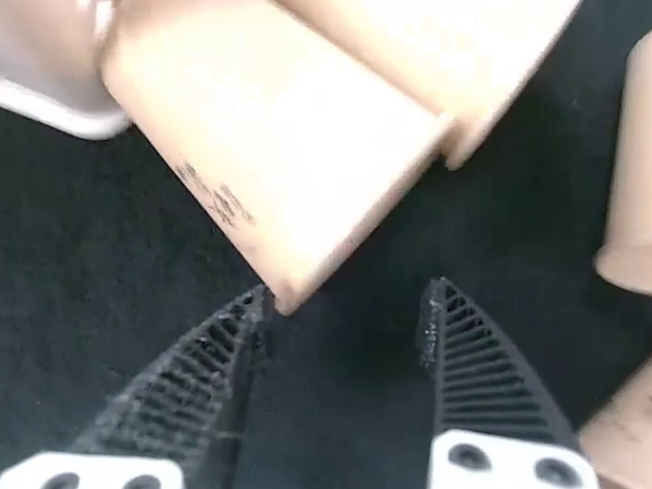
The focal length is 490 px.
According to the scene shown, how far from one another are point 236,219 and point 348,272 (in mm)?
58

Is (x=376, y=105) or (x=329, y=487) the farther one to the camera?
(x=329, y=487)

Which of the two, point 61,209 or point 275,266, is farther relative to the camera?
point 61,209

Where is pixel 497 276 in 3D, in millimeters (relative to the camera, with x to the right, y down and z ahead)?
(65, 12, 189)

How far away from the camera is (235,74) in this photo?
0.453 feet

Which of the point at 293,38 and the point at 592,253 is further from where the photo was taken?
the point at 592,253

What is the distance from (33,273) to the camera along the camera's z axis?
172mm

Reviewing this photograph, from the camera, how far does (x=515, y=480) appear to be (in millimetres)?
75

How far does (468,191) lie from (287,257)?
9.1cm

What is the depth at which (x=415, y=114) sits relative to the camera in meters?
0.135

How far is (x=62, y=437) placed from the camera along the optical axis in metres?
0.167

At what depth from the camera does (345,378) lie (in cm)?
17.9

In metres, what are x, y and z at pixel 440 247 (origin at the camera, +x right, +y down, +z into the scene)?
(0.043, 0.001, 0.188)

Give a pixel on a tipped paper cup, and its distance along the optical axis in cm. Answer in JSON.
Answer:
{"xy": [265, 167], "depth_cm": 13.4}

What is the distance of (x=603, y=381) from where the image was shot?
0.616 ft

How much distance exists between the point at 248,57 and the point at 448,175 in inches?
3.57

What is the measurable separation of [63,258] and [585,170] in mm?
199

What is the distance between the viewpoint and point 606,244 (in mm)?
188
